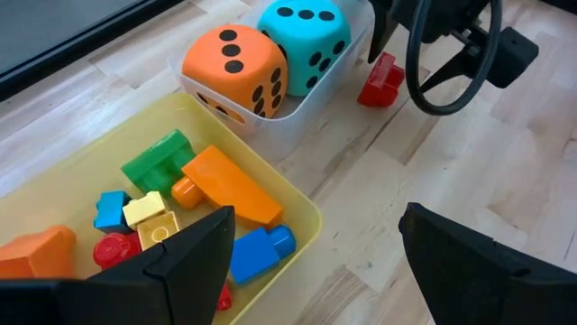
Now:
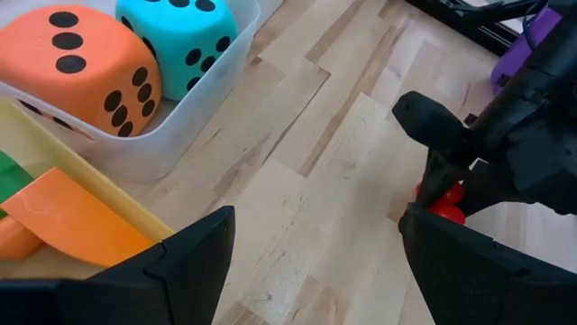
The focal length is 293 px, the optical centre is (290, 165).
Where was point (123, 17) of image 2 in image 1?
[263, 30]
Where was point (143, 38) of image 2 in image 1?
[279, 45]
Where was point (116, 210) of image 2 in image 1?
[255, 178]
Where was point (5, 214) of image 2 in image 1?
[184, 175]
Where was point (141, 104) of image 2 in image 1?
[273, 98]
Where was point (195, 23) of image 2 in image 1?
[318, 31]
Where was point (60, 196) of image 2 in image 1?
[219, 164]
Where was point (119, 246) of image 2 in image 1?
[258, 204]
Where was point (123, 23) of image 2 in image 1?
[265, 34]
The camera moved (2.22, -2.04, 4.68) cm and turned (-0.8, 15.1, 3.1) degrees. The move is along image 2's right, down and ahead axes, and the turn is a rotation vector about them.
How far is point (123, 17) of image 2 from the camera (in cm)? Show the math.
In image 1: (263, 30)
Lens distortion: small
Without the rotation = (263, 30) rotated by (0.8, -15.1, -3.1) degrees = (173, 20)
Shift in x = 173 - 123 = 50 px
Pixels from centre = 173 - 290 = -117 px
Depth = (focal length * move right - pixels from centre * move ahead) / shift = (293 * 2.22 - (-117) * 4.68) / 50 = (650.46 - (-547.56)) / 50 = 1198.02 / 50 = 24.0 cm
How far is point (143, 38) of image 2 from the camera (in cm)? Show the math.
In image 1: (279, 45)
Lens distortion: small
Without the rotation = (279, 45) rotated by (0.8, -15.1, -3.1) degrees = (192, 37)
Shift in x = 192 - 143 = 49 px
Pixels from centre = 192 - 290 = -98 px
Depth = (focal length * move right - pixels from centre * move ahead) / shift = (293 * 2.22 - (-98) * 4.68) / 49 = (650.46 - (-458.64)) / 49 = 1109.1 / 49 = 22.6 cm
